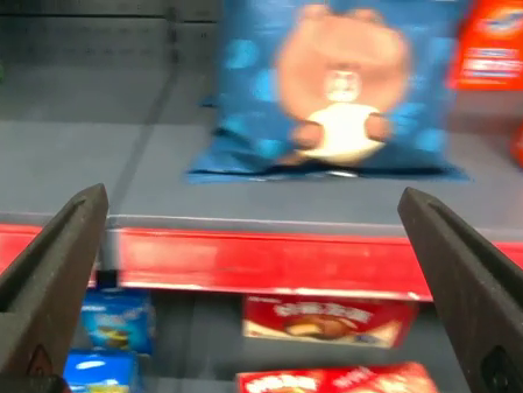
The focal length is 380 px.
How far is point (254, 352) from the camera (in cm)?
62.8
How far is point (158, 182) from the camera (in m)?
0.281
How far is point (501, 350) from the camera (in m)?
0.076
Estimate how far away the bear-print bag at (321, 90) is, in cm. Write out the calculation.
Real size ≈ 15.9 cm
Edges: (218, 90), (451, 90)
Size in pixels = 451 - 218 = 233 px
Distance from the camera = focal length · real size / size in pixels = 380 · 15.9 / 233 = 25.9 cm
